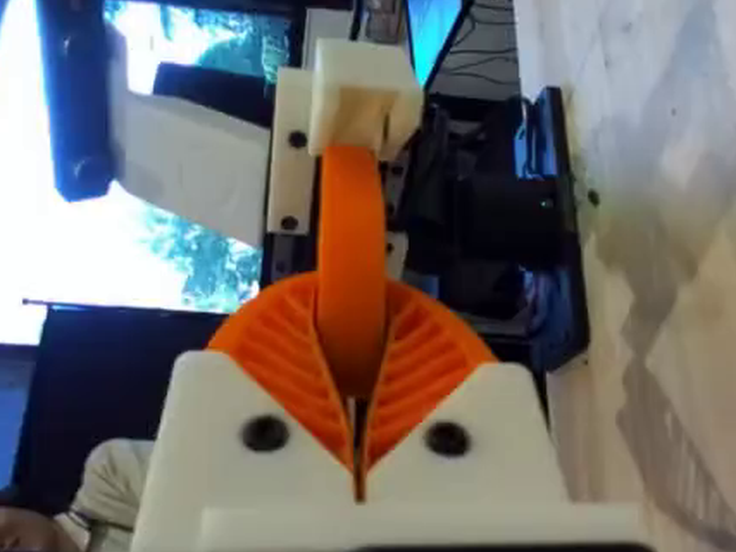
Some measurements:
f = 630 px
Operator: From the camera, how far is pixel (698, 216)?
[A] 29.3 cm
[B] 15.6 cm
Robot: A
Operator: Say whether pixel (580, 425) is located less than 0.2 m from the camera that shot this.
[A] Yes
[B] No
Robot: B
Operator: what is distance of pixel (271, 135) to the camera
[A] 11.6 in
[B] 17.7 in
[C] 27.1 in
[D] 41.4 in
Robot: A
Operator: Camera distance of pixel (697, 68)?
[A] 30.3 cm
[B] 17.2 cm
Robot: A
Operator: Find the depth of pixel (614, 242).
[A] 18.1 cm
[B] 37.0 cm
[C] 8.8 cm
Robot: B
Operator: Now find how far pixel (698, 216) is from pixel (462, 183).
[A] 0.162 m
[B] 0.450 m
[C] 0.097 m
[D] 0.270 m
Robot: A
